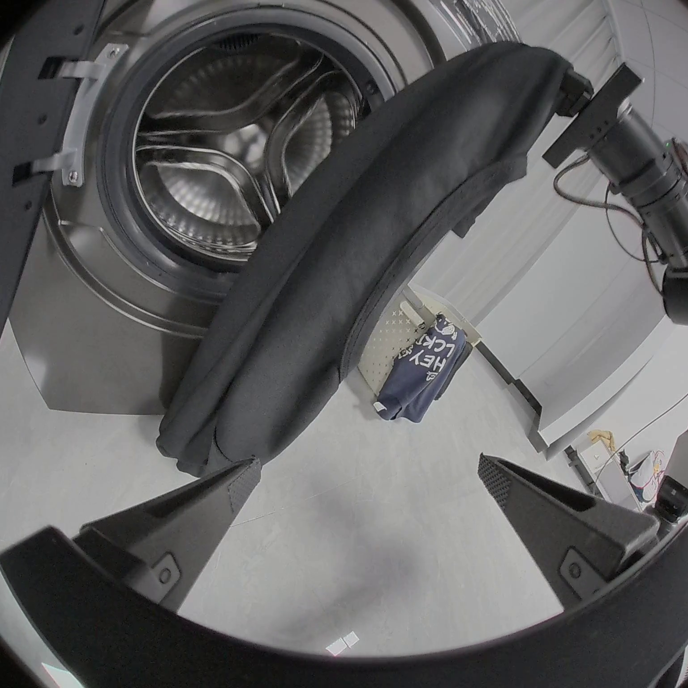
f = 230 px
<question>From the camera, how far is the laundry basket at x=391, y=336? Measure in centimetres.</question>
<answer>Maybe 74 cm.</answer>
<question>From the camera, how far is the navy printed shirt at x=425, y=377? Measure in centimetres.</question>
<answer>Maybe 63 cm.</answer>
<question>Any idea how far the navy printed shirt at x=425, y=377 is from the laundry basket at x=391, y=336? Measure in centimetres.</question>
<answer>Around 18 cm, point to point.</answer>
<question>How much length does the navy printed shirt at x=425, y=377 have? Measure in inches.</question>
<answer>That's around 13 in.</answer>
